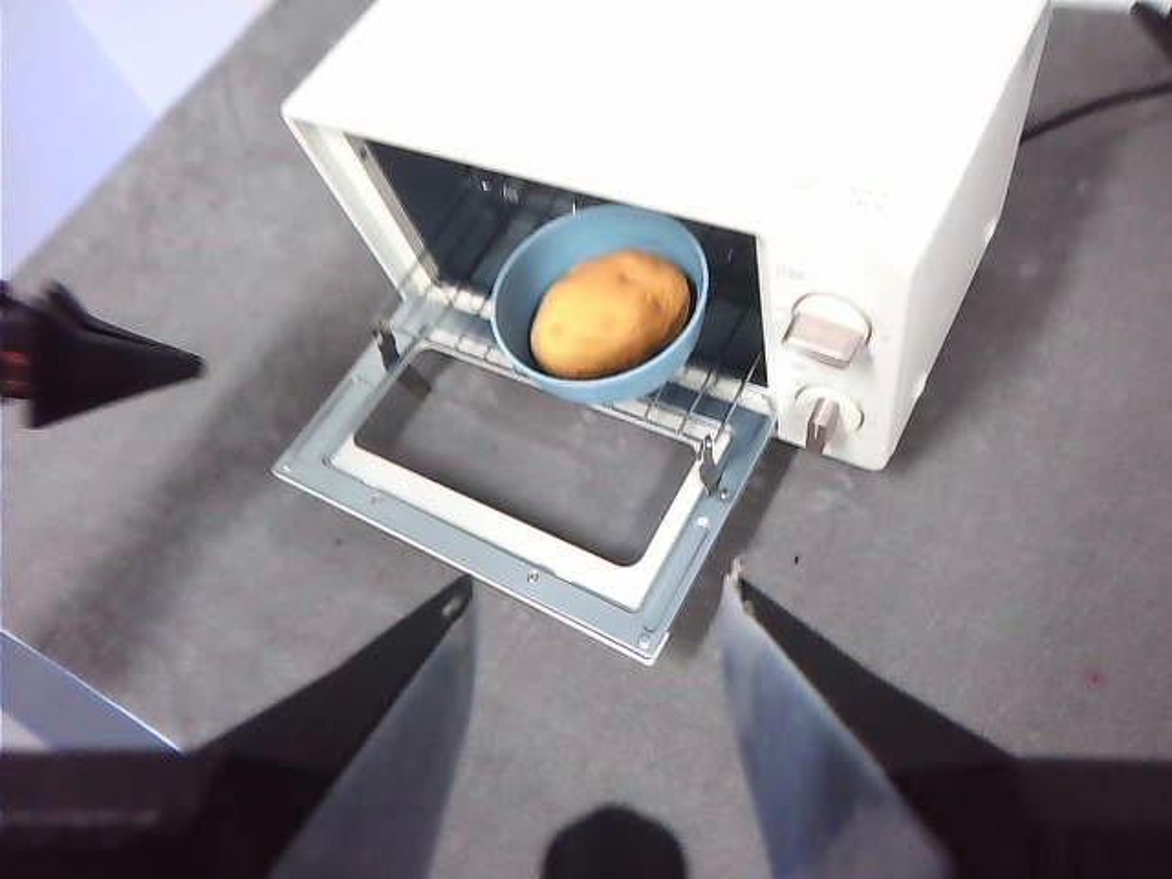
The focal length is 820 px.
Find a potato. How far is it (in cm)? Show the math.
Pixel: (612, 312)
Opposite edges: (531, 352), (685, 275)
Apparent span = √((685 - 531)² + (352 - 275)²) = 172 px
Real span ≈ 9.3 cm
Distance from the camera = focal length · real span / apparent span = 820 · 9.3 / 172 = 44.3 cm
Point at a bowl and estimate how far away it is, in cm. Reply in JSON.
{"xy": [517, 301], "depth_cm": 47.4}
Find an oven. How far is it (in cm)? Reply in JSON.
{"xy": [733, 92], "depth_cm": 39.4}
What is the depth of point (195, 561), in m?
0.57
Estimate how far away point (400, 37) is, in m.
0.48
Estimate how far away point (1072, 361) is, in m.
0.51
